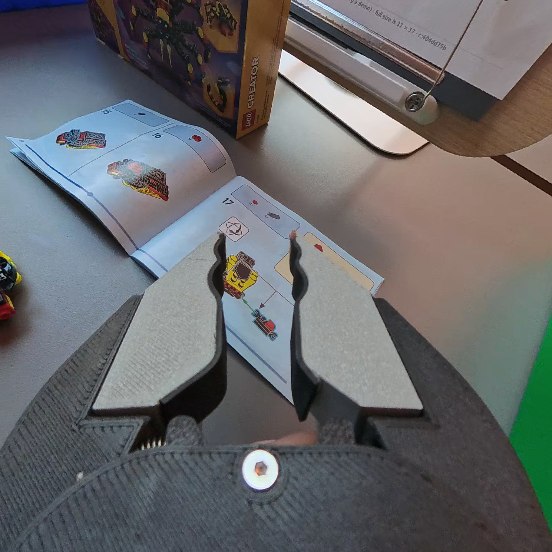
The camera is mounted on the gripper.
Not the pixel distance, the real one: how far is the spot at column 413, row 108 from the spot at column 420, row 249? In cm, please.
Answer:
9.8 centimetres
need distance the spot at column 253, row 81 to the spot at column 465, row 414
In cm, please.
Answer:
23.8 centimetres
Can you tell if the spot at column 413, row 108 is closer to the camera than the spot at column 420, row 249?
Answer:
Yes
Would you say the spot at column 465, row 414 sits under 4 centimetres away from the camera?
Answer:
No
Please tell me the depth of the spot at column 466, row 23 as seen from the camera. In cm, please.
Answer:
18.4 centimetres
